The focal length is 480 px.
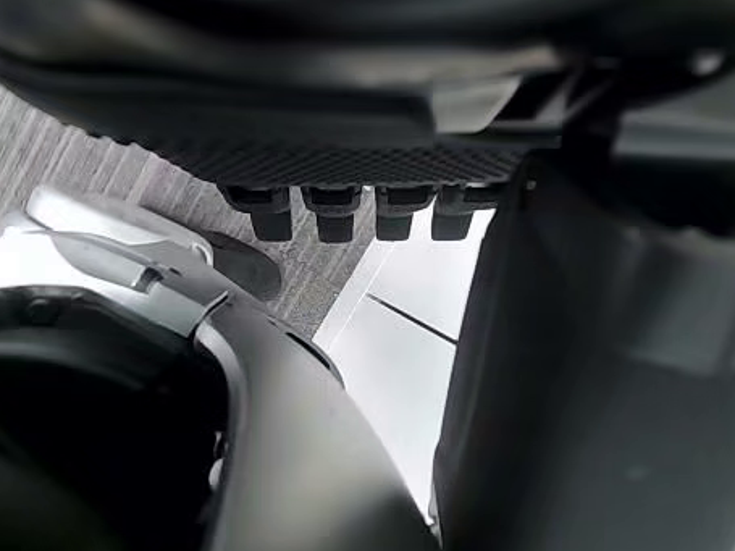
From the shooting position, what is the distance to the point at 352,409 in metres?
0.088

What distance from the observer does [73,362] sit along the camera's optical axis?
7.3 centimetres

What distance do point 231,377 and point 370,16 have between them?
5.8cm

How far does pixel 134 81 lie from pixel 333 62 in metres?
0.022

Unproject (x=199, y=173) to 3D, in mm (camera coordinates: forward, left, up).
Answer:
(85, 29, 17)

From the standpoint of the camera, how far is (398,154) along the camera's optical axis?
0.069m

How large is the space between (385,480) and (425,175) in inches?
1.92

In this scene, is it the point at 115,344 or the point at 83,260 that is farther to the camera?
the point at 83,260

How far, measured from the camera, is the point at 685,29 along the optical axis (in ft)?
0.155

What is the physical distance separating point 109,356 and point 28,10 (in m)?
0.050

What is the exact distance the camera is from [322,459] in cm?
6.9

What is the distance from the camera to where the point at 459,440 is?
67 millimetres

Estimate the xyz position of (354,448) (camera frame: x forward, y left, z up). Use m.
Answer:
(0.076, 0.002, -0.028)

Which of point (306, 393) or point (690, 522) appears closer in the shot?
point (690, 522)

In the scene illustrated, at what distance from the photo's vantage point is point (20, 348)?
72mm

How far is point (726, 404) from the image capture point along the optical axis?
0.151ft

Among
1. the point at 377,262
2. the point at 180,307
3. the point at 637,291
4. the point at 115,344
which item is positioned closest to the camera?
the point at 637,291

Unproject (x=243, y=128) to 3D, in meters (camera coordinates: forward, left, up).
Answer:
(0.063, 0.016, 0.018)

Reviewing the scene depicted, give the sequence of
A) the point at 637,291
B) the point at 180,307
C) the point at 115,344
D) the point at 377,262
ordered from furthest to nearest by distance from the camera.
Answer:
the point at 377,262 > the point at 180,307 > the point at 115,344 > the point at 637,291

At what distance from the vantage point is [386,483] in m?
0.073

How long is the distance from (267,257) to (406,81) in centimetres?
61.9

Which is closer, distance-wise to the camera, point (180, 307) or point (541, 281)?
point (541, 281)
